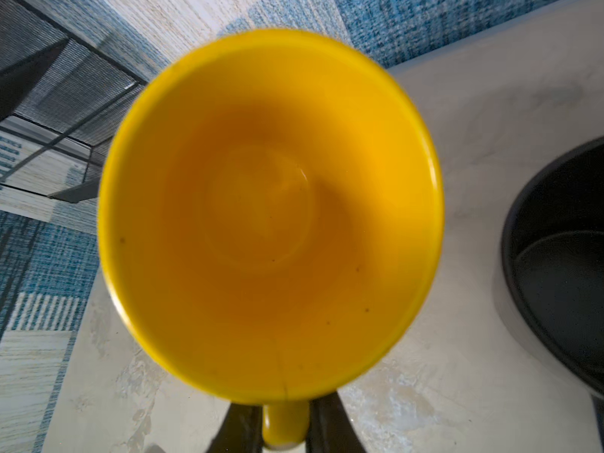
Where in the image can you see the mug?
[271,212]

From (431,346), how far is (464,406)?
3.3cm

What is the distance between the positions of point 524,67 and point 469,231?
12.4 centimetres

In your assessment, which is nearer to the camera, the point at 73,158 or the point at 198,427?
the point at 198,427

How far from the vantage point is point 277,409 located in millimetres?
68

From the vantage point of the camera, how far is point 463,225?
0.192 meters

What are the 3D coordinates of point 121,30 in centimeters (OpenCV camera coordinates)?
(-21.5, -21.8, 28.7)

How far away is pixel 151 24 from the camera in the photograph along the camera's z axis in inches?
10.93

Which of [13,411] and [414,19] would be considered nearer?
[414,19]

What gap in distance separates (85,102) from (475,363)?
0.574 m

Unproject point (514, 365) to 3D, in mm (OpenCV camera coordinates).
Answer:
(123, 76, 158)

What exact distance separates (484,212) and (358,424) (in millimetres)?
168

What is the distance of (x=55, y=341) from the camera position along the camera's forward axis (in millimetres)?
536

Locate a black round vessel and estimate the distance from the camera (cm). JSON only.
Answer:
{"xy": [586, 274], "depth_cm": 15.0}

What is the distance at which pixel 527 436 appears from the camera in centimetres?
14.8

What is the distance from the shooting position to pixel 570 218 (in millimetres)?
141

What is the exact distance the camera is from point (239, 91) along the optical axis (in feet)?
0.217

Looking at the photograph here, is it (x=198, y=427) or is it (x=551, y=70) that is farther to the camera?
(x=198, y=427)

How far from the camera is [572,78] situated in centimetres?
18.3
